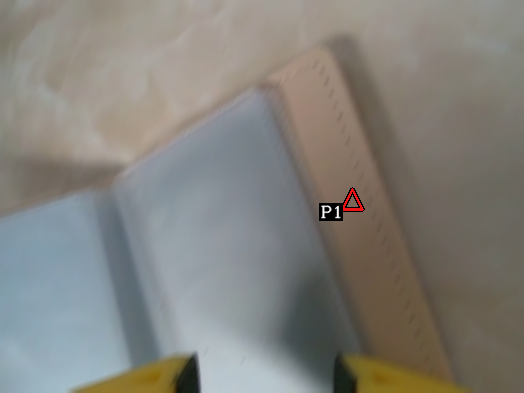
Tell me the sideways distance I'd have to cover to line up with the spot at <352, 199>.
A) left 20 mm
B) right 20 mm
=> B
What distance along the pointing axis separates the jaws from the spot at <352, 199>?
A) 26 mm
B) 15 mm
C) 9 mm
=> A
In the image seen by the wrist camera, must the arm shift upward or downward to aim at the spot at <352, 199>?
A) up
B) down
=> A
